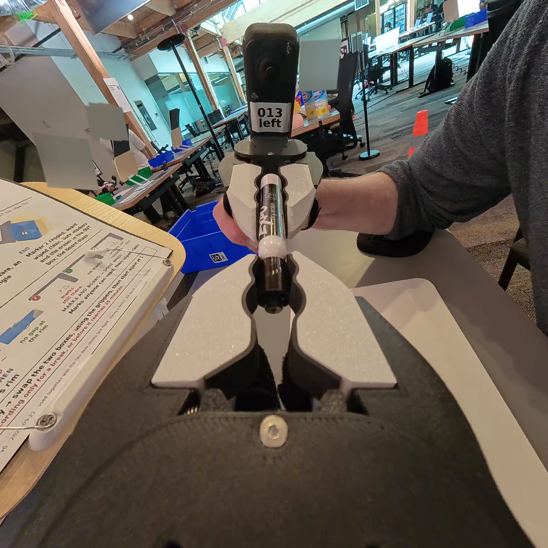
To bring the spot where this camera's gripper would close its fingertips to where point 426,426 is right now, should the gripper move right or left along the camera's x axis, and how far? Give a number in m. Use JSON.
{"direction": "right", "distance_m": 0.035}

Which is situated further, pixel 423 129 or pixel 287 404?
pixel 423 129

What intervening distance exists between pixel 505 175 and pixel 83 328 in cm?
52.5

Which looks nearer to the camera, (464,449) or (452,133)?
(464,449)

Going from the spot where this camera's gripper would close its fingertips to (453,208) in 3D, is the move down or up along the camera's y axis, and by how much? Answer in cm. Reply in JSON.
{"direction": "up", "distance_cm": 9.1}

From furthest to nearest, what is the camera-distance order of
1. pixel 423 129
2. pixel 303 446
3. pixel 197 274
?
pixel 423 129, pixel 197 274, pixel 303 446

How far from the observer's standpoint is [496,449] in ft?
0.68

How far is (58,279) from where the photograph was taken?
0.840ft

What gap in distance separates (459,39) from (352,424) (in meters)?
6.27

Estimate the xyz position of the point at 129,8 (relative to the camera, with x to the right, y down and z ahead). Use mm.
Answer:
(-1928, -3528, 3060)

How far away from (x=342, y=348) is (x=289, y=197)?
0.13 meters

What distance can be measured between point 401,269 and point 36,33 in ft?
23.93

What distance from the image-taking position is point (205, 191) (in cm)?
413.3

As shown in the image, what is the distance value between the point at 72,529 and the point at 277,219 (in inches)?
5.54

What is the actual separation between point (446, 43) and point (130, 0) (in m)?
4.63

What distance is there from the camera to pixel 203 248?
55.7 cm

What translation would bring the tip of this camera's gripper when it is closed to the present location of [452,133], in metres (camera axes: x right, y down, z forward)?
(0.234, -0.175, 0.160)

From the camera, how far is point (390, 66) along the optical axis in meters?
4.67

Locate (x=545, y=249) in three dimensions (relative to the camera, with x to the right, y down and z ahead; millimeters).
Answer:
(266, -24, 225)

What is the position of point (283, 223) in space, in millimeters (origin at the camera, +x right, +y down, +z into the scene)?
(6, -34, 154)

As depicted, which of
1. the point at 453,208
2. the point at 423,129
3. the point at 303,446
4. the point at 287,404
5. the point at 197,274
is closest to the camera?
the point at 303,446

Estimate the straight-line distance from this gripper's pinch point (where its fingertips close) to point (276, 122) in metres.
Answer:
0.17

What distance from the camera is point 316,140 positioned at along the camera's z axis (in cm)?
201.0

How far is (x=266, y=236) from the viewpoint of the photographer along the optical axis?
139 mm

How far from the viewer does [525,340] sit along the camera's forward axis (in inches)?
10.26

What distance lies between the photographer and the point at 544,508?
17.7 centimetres

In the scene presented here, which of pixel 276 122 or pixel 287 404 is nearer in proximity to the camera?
pixel 276 122
